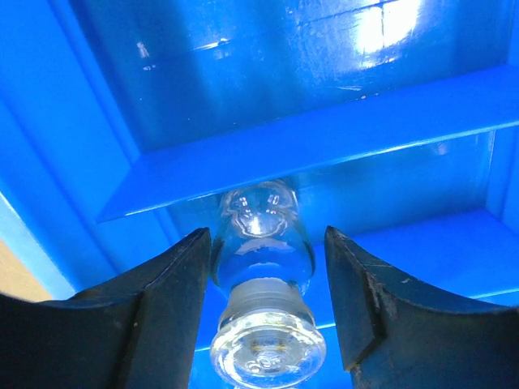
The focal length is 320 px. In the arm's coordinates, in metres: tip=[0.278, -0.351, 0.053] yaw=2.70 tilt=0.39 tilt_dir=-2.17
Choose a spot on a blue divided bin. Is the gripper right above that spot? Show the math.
Blue divided bin: at (143, 109)
Going straight down, the gripper lands at: (265, 235)
Error right in the picture ≈ -0.056 m
Error up in the picture ≈ 0.054 m
Picture right, in the arm's axes = (cos(yaw), sin(yaw)) = (cos(2.70), sin(2.70)) = (-0.904, 0.427)
Picture up, in the arm's axes = (-sin(yaw), cos(yaw)) = (-0.427, -0.904)
Move = error right * picture right + error up * picture up = -0.056 * (-0.904, 0.427) + 0.054 * (-0.427, -0.904) = (0.028, -0.073) m
Goal = tip + move = (0.278, -0.351) + (0.028, -0.073) = (0.306, -0.424) m
Length of the move = sqrt(0.028^2 + (-0.073)^2) = 0.078 m
Lined up (within 0.02 m)? 0.078 >= 0.02, so no
